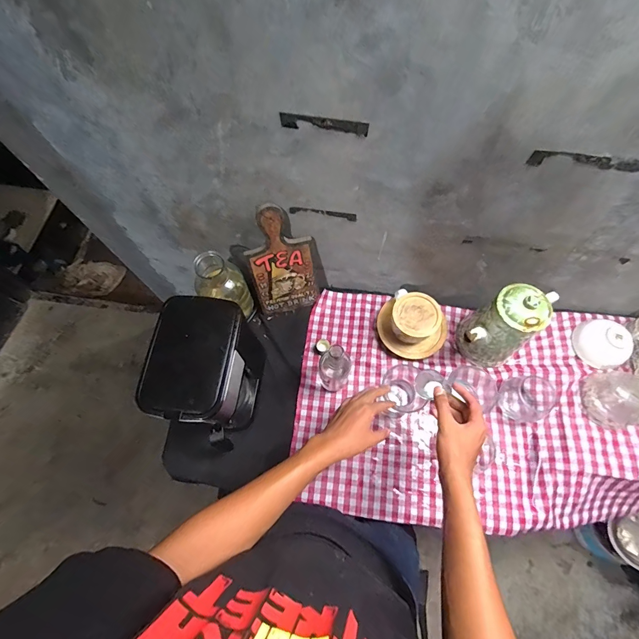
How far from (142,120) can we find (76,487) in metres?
1.515

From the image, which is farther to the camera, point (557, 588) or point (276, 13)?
point (557, 588)

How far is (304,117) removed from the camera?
0.467 meters

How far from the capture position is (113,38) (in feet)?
1.370

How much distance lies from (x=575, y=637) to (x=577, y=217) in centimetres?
147.6

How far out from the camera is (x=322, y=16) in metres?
0.362

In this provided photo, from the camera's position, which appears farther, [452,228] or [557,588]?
[557,588]

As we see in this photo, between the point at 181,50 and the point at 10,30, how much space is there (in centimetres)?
23.5

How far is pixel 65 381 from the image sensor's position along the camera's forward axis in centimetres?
155.2

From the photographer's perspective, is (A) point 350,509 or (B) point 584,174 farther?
(A) point 350,509

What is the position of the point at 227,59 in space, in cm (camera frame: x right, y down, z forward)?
(-11.2, -31.6, 42.0)

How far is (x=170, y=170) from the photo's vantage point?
1.988 feet

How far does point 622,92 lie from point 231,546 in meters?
0.667

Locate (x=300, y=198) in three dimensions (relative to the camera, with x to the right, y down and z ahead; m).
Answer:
(-0.033, -0.217, 0.618)

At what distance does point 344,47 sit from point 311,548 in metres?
0.567

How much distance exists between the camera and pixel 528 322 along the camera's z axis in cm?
61.4

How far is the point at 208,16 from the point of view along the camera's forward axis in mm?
381

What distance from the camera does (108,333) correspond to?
1622 millimetres

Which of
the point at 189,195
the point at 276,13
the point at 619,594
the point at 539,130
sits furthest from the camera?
the point at 619,594

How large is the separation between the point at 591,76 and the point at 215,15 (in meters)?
0.414

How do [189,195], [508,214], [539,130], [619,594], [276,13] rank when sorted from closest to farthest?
1. [276,13]
2. [539,130]
3. [508,214]
4. [189,195]
5. [619,594]

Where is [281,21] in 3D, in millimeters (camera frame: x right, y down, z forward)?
(-42, -323, 374)

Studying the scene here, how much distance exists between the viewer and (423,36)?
0.363 meters
